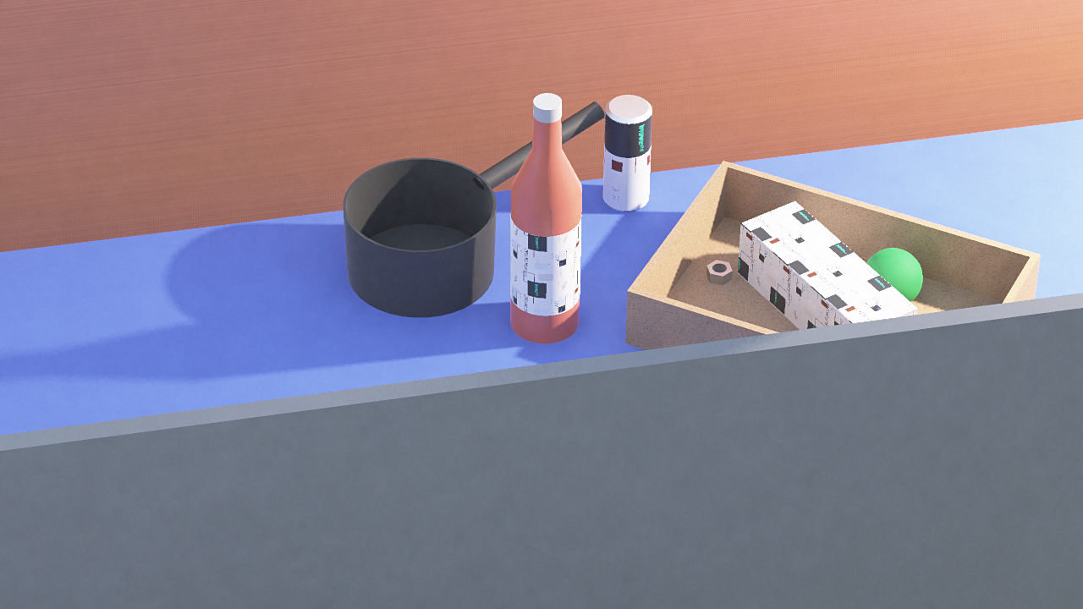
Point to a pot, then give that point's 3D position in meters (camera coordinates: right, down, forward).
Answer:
[430, 229], at (-0.127, -0.085, 3.936)

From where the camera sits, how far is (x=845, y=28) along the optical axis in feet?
13.584

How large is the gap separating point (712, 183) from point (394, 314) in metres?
0.390

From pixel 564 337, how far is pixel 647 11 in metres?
0.477

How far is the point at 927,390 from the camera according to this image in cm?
309.1

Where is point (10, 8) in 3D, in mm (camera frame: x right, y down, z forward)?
(-595, -331, 3874)

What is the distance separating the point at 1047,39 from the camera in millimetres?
4217

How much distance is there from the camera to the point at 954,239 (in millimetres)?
3828

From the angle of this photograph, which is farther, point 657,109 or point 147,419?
point 657,109

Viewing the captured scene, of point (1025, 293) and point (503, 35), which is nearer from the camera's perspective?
point (1025, 293)

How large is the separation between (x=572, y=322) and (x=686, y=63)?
47.5 cm

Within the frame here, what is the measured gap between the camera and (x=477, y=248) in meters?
3.795

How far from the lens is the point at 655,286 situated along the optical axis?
3.800 meters

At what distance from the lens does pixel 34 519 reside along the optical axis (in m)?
2.964

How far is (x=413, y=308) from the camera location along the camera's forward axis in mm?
3813

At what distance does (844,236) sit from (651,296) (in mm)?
284

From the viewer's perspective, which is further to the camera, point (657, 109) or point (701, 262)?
point (657, 109)

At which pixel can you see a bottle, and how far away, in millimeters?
[546, 234], 3692 millimeters

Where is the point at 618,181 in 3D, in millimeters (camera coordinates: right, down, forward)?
(88, -140, 3939)
